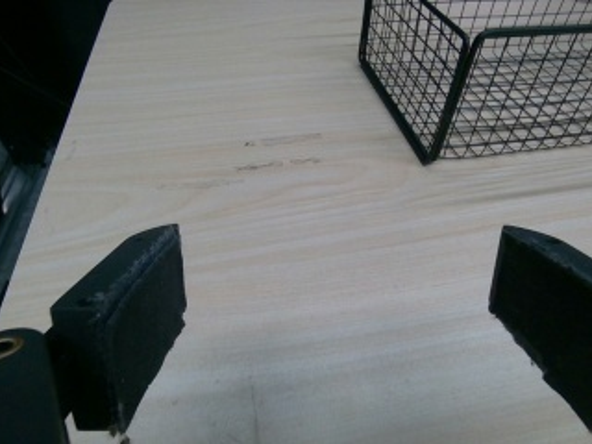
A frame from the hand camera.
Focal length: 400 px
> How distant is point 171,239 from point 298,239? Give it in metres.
0.124 metres or so.
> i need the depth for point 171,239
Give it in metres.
Estimated at 0.091 metres.
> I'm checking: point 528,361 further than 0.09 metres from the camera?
Yes
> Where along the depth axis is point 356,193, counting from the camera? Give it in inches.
Estimated at 9.3 inches.
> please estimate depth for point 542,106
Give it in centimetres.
Point 542,106 sits about 30.0 centimetres away.
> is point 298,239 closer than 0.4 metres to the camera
Yes
